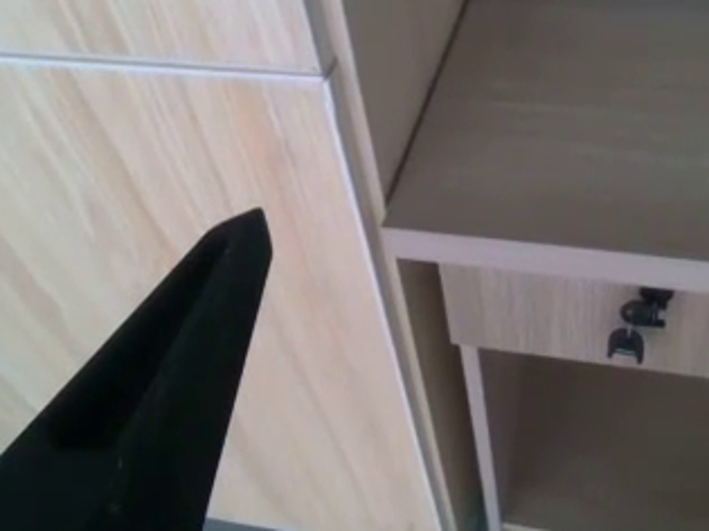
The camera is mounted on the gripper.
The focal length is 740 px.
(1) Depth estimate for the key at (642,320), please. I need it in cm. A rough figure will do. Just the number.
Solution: 46
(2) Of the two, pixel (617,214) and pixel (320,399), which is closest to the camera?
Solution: pixel (617,214)
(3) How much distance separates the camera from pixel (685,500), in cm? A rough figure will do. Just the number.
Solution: 87
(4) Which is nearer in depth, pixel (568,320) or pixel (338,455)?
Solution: pixel (568,320)
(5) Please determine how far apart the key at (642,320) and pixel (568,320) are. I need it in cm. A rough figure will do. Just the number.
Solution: 5
